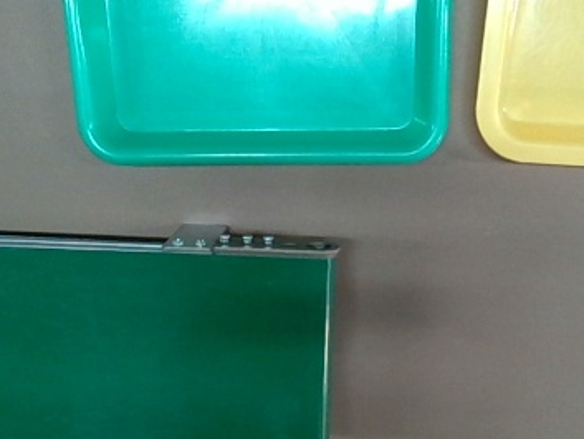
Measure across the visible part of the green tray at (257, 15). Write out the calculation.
Real size ≈ 24.8 cm
Edge pixels: (67, 19), (447, 19)
Size in the image = 447 - 67 = 380 px
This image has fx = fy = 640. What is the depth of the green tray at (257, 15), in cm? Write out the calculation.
Depth = focal length * real size / size in the image = 640 * 24.8 / 380 = 41.8 cm
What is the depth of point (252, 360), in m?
0.442
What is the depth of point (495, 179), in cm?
46.3
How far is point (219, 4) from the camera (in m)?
0.432
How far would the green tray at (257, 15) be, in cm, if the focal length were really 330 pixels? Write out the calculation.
Depth = focal length * real size / size in the image = 330 * 24.8 / 380 = 21.5 cm
